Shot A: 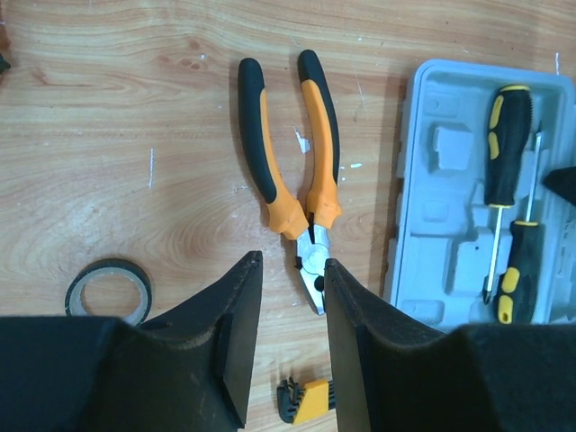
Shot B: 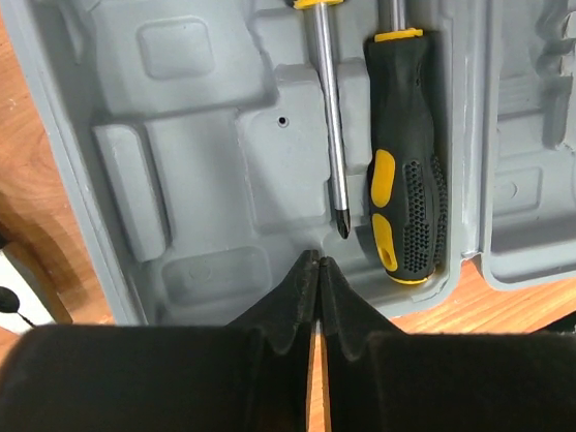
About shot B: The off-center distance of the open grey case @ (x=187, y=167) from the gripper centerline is 4.2 cm left.
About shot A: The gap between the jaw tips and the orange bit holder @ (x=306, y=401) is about 13.7 cm.
